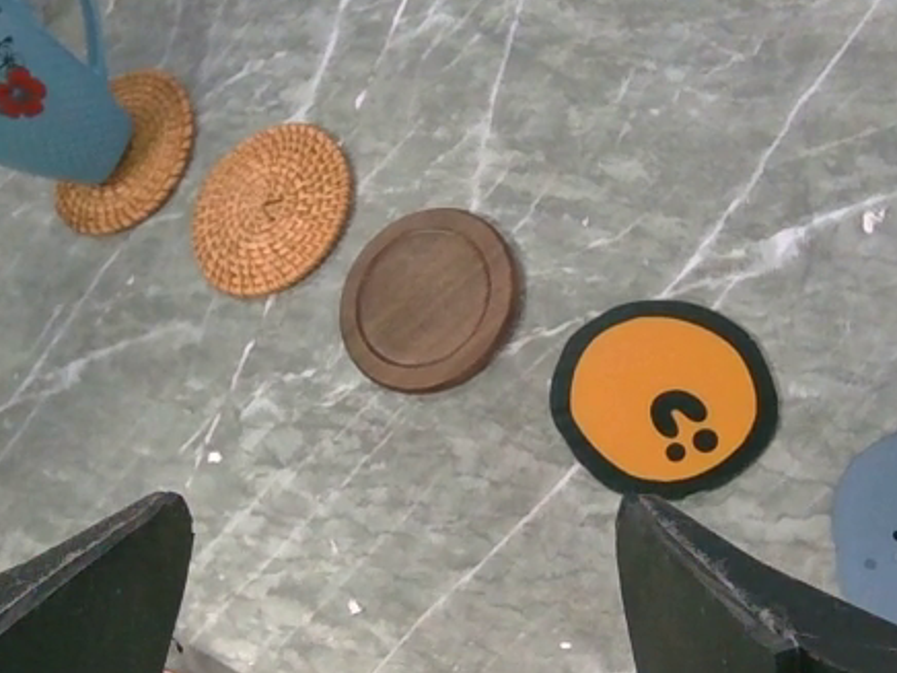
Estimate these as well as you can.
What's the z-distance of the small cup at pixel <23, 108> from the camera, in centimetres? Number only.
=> 45.0
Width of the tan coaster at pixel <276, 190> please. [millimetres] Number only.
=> 99
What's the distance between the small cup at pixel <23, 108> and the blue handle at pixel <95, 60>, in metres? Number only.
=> 0.068
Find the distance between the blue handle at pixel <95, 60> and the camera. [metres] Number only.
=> 0.500
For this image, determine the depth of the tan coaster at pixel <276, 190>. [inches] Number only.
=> 18.5
